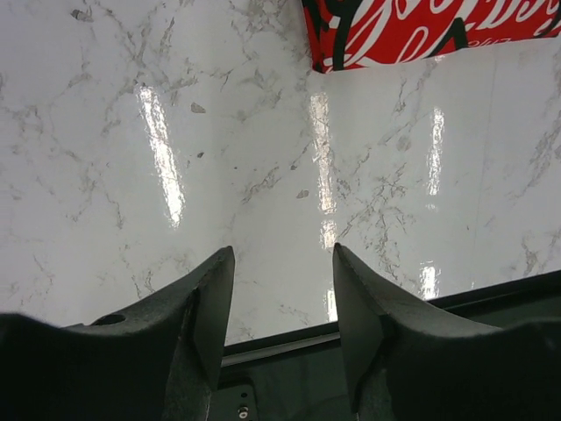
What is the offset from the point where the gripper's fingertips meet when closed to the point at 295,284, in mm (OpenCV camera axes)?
(11, 48, 166)

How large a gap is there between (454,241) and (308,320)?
0.530ft

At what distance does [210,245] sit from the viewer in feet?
0.933

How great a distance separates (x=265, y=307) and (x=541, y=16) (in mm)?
309

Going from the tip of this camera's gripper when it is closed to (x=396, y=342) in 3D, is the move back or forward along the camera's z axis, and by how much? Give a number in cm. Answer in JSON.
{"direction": "back", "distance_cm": 8.5}

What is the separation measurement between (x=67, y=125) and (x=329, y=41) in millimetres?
183

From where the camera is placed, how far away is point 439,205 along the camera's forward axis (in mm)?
313

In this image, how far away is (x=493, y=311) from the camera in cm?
37.6

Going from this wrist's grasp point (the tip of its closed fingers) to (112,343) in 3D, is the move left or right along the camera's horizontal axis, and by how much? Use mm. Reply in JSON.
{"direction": "left", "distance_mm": 22}

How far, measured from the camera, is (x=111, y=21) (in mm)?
214

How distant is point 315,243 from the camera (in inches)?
11.92

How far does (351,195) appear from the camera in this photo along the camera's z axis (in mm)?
292

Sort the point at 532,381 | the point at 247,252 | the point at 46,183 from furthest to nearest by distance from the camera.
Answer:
the point at 247,252 > the point at 46,183 > the point at 532,381

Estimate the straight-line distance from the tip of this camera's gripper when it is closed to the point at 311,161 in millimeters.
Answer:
140

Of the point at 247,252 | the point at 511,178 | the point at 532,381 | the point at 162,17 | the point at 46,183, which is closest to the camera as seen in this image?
the point at 532,381

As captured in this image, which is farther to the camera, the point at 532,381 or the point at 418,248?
the point at 418,248

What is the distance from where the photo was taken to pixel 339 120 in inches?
10.48

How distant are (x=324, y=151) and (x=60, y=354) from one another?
0.815 feet

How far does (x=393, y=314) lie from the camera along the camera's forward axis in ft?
0.253

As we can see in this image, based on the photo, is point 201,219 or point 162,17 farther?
point 201,219

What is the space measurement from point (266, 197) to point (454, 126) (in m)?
0.168

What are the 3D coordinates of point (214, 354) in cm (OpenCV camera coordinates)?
(-2.3, 4.5, 10.8)

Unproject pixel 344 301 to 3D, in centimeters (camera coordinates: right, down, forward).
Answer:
(2.1, 3.1, 12.0)

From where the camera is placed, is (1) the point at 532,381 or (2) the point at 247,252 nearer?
(1) the point at 532,381

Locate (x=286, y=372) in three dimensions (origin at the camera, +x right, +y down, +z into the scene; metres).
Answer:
(0.001, 0.163, 0.349)

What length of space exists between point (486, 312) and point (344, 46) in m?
0.323

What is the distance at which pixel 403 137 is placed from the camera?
0.282 meters
